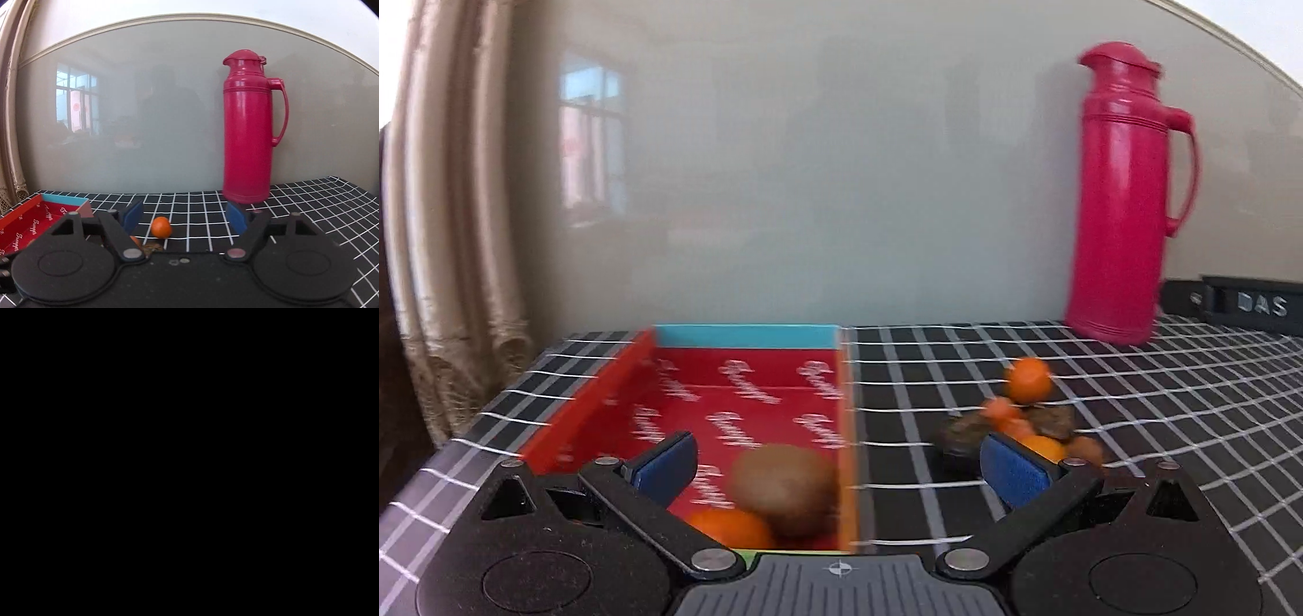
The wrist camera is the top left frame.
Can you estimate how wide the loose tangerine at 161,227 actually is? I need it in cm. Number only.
3.9
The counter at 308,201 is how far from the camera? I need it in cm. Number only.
38.7
